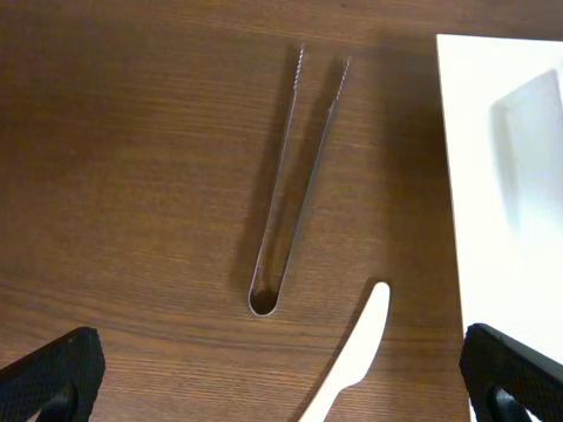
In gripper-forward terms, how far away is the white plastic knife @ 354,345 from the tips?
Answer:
About 136mm.
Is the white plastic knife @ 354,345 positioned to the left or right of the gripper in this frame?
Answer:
Right.
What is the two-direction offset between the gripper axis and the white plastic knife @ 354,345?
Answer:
Right: 51mm, down: 137mm.
